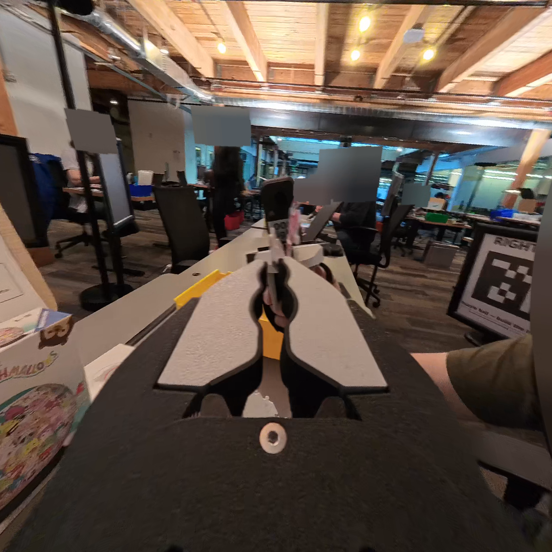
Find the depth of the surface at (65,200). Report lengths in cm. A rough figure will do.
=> 269 cm
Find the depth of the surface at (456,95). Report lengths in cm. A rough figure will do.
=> 441 cm
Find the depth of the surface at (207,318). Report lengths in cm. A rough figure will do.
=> 8 cm
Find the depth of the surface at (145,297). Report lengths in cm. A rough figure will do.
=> 70 cm
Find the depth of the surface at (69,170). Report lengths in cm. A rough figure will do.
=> 257 cm
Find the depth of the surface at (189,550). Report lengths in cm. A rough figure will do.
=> 4 cm
